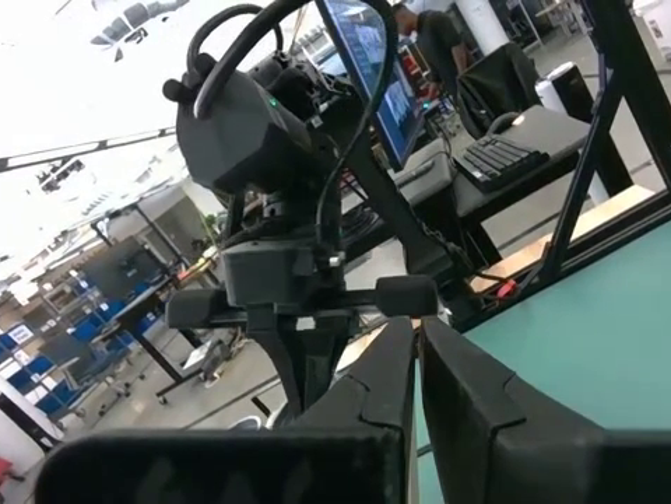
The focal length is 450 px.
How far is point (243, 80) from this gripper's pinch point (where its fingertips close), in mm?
198

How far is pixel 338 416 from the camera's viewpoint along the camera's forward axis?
0.200 ft

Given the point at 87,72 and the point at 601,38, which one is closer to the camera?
the point at 601,38

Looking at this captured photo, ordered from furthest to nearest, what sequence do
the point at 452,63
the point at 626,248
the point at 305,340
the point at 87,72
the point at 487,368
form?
the point at 87,72 > the point at 452,63 > the point at 626,248 > the point at 305,340 > the point at 487,368

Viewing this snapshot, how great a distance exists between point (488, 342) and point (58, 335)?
582.8 centimetres

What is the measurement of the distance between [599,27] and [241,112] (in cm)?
51.7

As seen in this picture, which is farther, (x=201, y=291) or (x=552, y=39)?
(x=552, y=39)

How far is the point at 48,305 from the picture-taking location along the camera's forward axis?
5307 mm

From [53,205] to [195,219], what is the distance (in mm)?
1474

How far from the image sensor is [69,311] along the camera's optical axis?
536.7 centimetres

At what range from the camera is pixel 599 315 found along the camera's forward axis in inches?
21.49

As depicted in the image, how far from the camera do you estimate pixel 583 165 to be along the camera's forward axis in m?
0.606

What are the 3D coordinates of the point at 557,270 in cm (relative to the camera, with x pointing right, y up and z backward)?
(33.7, -2.9, -65.9)

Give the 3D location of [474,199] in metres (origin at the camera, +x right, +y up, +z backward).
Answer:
(0.330, 0.124, -1.047)

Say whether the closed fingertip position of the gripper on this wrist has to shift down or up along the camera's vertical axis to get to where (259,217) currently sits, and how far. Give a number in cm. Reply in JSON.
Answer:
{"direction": "up", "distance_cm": 4.3}

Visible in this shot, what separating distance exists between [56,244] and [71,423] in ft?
6.700

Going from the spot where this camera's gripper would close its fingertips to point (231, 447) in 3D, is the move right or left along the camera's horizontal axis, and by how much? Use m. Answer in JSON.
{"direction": "left", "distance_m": 0.028}

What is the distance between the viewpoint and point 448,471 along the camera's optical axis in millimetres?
77

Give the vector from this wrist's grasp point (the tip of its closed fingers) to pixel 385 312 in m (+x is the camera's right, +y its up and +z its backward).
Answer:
(0.013, -0.019, -0.180)

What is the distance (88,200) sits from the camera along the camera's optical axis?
5.286 metres

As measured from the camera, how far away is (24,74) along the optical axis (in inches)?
140.63

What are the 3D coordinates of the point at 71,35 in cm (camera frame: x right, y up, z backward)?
(-200.2, 165.1, -363.3)

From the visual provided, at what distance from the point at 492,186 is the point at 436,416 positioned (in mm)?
1008

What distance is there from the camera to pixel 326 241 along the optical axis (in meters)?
0.294

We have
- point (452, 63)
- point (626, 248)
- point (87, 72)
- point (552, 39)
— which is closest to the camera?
point (626, 248)

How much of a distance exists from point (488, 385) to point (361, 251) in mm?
1043
